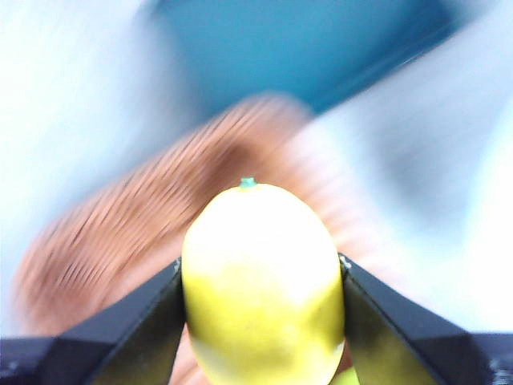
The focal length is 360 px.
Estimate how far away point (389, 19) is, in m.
0.32
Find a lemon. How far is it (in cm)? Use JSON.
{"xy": [262, 277], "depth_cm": 9.7}
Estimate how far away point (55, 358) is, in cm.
6.4
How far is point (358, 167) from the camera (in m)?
0.31
